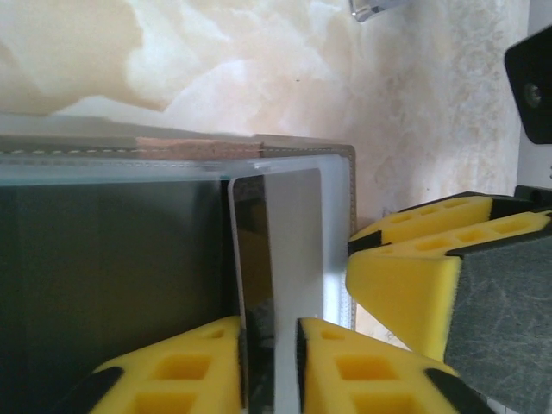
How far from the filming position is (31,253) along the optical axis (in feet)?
0.211

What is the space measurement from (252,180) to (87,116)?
44 millimetres

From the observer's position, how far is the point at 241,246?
0.312 feet

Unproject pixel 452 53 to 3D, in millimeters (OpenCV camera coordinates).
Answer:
(132, -113, 244)

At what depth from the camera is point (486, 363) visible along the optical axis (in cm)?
9.7

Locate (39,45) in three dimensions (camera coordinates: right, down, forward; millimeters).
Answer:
(-45, -32, 66)

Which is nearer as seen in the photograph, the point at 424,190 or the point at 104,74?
the point at 104,74

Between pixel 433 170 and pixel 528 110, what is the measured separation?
3.85 inches

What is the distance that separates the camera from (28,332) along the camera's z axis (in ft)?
0.212

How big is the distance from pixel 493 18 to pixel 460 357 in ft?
1.169

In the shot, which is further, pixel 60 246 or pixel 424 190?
pixel 424 190

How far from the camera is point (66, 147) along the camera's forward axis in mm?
70

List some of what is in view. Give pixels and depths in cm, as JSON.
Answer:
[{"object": "open card holder", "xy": [129, 250], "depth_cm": 7.9}, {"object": "dark card", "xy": [280, 250], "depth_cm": 11.4}]

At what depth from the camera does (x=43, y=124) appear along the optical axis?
0.222ft

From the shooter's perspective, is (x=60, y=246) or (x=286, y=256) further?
(x=286, y=256)

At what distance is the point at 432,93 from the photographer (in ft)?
0.722

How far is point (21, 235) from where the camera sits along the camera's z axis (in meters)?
0.063
